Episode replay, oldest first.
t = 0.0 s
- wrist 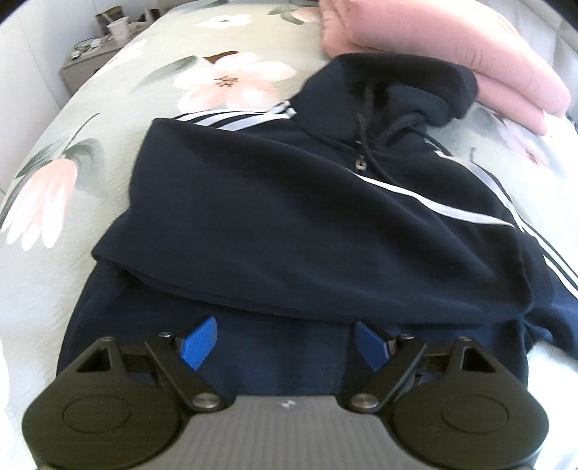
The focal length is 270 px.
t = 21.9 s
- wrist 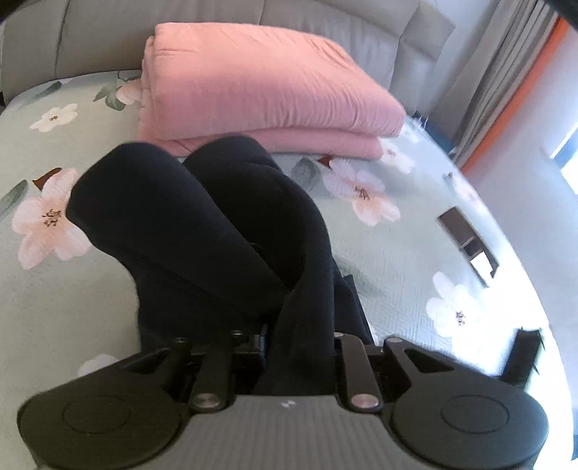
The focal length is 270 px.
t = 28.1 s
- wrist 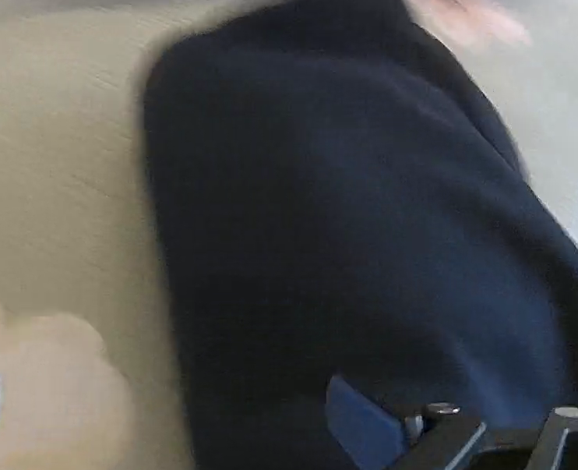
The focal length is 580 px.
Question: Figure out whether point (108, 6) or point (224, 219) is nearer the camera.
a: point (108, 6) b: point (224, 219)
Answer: b

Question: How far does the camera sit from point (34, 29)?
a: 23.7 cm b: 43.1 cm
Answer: b

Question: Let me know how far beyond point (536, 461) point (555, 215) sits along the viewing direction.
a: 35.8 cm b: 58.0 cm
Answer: a

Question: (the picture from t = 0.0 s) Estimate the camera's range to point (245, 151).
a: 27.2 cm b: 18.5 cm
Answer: a

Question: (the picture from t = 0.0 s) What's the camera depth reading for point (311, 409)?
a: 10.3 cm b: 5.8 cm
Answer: b

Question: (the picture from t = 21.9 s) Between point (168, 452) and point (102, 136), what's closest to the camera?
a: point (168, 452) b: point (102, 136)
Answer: a

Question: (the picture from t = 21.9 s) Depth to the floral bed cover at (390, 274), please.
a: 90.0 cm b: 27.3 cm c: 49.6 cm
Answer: c

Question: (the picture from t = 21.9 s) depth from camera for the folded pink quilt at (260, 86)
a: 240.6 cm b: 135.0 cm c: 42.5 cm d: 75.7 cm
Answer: c

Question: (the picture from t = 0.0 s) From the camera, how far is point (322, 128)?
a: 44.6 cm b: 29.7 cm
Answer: b

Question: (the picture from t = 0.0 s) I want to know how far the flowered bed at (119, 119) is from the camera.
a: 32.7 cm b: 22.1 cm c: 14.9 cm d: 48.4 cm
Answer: a

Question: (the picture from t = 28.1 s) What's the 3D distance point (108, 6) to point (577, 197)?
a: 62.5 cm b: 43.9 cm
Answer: b

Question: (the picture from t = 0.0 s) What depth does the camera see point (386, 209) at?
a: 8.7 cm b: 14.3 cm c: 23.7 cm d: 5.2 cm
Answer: c

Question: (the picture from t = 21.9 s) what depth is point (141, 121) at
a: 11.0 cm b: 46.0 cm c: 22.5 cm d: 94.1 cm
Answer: b

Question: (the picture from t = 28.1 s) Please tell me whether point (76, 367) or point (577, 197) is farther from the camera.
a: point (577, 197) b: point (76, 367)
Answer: a

